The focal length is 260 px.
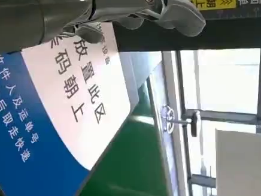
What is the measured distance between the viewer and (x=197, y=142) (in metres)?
2.54

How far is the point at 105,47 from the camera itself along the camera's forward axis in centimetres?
39.1

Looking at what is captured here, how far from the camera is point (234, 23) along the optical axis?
32.8cm

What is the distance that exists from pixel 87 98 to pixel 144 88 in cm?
26.1

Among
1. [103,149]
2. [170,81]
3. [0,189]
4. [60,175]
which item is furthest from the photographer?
[170,81]

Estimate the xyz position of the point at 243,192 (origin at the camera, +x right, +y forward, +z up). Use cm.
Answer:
(103.3, 248.5, -86.7)

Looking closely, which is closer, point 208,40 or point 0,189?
point 0,189

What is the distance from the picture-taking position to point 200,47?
36.6 cm

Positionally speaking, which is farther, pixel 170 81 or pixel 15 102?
pixel 170 81

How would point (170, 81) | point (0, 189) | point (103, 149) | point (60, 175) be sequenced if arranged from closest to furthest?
point (0, 189), point (60, 175), point (103, 149), point (170, 81)

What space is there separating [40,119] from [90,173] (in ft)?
0.40

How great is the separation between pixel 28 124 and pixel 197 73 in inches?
85.74

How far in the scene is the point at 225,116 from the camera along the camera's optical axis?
2317mm

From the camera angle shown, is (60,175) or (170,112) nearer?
(60,175)

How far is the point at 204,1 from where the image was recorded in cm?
32.2

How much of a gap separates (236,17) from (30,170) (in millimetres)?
294

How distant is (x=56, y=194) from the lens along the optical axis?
29.0 cm

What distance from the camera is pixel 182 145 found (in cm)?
238.0

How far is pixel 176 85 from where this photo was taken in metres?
2.17

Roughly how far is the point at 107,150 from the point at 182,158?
2.17 metres

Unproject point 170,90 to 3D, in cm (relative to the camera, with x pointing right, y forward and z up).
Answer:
(32.9, 219.7, 6.2)

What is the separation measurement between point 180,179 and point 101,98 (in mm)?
2387

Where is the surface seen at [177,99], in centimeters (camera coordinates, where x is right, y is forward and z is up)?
(38.9, 220.6, -1.3)
